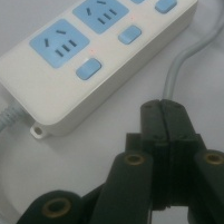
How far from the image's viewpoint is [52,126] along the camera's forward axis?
0.17m

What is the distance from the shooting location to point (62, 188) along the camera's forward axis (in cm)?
17.6

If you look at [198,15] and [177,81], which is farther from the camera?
[198,15]

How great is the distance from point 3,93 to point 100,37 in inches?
3.62

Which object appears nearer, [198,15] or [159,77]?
[159,77]

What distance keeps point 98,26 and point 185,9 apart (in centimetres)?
7.2

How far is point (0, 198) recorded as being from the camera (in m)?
0.18

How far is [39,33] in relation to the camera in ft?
0.62

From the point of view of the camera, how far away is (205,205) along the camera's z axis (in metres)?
0.06

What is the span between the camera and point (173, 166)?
3.18 inches

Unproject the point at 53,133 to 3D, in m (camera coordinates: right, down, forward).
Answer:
(-0.040, 0.015, 0.176)

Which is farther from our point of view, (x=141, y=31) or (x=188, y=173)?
(x=141, y=31)

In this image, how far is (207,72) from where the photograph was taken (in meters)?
0.20

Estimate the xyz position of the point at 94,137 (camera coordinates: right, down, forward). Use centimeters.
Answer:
(-1.3, 1.9, 18.7)

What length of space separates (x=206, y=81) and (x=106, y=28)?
9.3cm

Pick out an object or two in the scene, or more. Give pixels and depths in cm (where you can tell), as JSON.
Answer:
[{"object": "strip", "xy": [98, 48], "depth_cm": 18.0}, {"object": "cable", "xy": [179, 59]}]

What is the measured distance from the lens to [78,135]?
18.9 cm

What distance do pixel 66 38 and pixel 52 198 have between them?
14.6 centimetres
